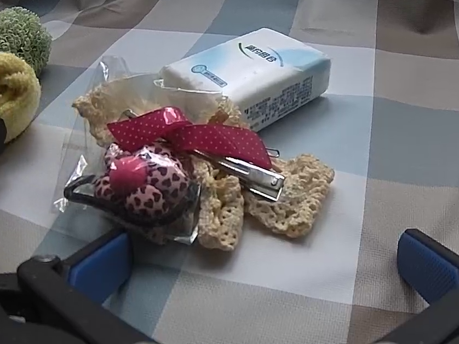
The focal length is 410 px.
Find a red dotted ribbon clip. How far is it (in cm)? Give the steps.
Position in the image: (168, 123)
Edge pixels: (108, 123), (263, 143)
Apparent size = sqrt((263 - 108)^2 + (143 - 123)^2) = 156 px
Actual size: about 6.4 cm
Distance from the camera = focal length * actual size / apparent size = 410 * 6.4 / 156 = 16.8 cm
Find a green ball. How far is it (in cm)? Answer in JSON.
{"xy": [16, 29], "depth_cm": 22.6}
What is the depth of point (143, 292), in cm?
13.5
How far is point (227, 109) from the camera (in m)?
0.174
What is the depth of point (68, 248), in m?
0.148
